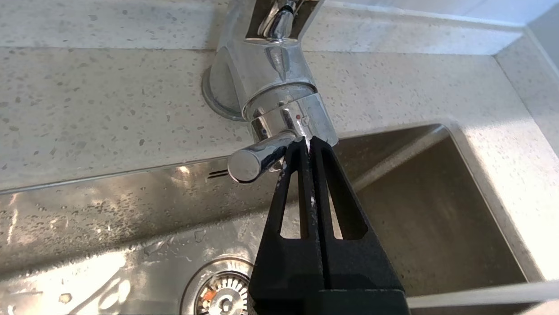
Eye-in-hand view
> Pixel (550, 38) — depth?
Estimated at 390 mm.
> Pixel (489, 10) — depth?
Estimated at 347 mm.
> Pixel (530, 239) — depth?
Estimated at 307 mm.
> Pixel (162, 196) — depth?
Estimated at 255 mm.
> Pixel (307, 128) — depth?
Estimated at 156 mm.
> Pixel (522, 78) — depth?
Estimated at 417 mm.
